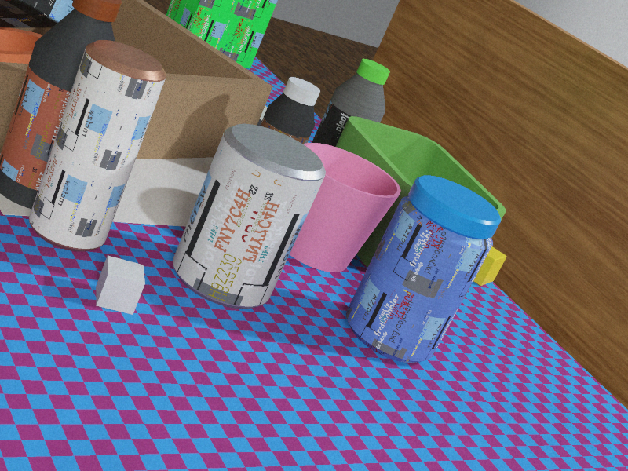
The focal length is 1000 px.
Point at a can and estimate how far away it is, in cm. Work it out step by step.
Position in the image: (96, 145)
Endpoints: (63, 248), (131, 46)
Size in pixels = √((131 − 63)² + (248 − 46)²) = 213 px
Physical size ≈ 13.9 cm
Distance = focal length × physical size ÷ size in pixels = 1000 × 13.9 ÷ 213 = 65.3 cm
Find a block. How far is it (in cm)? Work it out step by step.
Position in the image: (120, 285)
Endpoints: (113, 309), (126, 260)
Size in pixels = √((126 − 113)² + (309 − 260)²) = 51 px
Physical size ≈ 3.2 cm
Distance = focal length × physical size ÷ size in pixels = 1000 × 3.2 ÷ 51 = 62.7 cm
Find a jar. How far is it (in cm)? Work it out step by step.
Position in the image: (422, 269)
Endpoints: (380, 354), (464, 186)
Size in pixels = √((464 − 380)² + (354 − 186)²) = 188 px
Physical size ≈ 13.4 cm
Distance = focal length × physical size ÷ size in pixels = 1000 × 13.4 ÷ 188 = 71.3 cm
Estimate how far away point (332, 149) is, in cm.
83.6
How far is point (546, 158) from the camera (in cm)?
123.2
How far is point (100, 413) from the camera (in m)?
0.53
